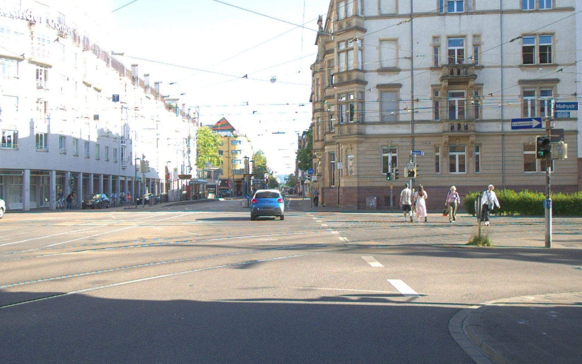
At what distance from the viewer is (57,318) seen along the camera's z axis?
22.8ft

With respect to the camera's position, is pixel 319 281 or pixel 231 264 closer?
pixel 319 281

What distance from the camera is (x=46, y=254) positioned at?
14209 mm

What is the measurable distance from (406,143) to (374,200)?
4.94 meters

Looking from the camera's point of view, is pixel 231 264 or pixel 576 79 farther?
pixel 576 79

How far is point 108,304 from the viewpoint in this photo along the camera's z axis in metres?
7.73

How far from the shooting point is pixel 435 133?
4374cm

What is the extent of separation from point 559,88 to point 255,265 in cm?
3835

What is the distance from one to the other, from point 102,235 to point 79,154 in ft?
132

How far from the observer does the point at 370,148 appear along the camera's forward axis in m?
44.5

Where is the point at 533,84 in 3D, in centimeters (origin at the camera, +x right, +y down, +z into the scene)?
(1817, -698, 4299)

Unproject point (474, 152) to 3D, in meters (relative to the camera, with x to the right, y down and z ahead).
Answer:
(15.61, -2.36, 48.80)

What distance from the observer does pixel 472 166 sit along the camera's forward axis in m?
43.4

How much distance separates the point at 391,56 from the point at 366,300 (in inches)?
1515

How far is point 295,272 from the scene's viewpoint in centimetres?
1066

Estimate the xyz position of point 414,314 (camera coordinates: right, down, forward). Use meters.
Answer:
(1.56, 1.60, 7.31)

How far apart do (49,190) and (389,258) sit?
60108mm

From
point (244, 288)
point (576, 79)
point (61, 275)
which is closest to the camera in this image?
point (244, 288)

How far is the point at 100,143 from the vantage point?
64793mm

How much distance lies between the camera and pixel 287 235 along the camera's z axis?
775 inches

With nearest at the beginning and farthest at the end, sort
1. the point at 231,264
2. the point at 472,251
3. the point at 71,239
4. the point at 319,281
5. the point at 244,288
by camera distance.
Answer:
the point at 244,288
the point at 319,281
the point at 231,264
the point at 472,251
the point at 71,239

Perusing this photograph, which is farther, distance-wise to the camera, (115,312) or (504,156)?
(504,156)

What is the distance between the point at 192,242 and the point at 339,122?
2950cm
